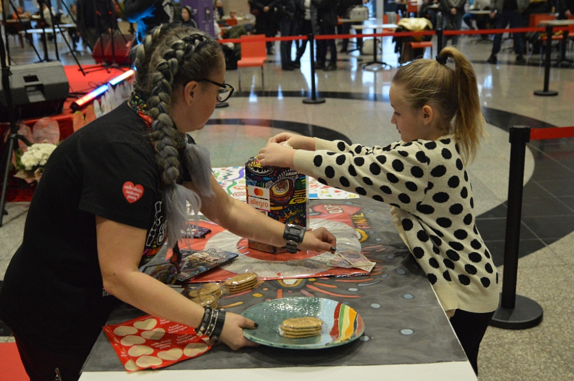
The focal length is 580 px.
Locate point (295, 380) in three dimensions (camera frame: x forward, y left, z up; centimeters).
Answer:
(109, -2, -36)

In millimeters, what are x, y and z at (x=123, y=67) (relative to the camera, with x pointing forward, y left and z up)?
(7668, 2148, 1625)

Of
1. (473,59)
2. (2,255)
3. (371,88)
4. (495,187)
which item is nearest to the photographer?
(2,255)

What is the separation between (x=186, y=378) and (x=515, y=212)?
1.74 m

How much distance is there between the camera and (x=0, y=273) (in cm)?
323

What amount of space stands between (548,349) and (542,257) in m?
0.92

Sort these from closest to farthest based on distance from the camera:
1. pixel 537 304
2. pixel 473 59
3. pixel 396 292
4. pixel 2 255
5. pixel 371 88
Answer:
pixel 396 292
pixel 537 304
pixel 2 255
pixel 371 88
pixel 473 59

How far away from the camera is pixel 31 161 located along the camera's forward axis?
4.12 meters

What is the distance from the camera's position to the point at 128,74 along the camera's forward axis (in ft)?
22.3

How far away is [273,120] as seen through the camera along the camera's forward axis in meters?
6.71

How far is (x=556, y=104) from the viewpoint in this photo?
22.8 ft

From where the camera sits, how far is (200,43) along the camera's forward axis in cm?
130

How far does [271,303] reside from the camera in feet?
4.44

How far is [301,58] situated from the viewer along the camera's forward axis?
1319cm

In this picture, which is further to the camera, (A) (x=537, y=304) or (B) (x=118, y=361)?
(A) (x=537, y=304)

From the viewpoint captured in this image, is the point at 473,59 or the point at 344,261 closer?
the point at 344,261

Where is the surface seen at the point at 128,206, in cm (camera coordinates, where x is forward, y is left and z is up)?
(120, 33, -3)

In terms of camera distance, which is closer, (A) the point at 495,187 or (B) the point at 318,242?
(B) the point at 318,242

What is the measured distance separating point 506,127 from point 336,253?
16.3ft

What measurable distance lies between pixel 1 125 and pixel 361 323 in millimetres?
4092

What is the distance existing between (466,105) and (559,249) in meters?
2.10

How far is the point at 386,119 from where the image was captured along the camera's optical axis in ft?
21.7

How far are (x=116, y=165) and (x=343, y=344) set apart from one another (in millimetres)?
598
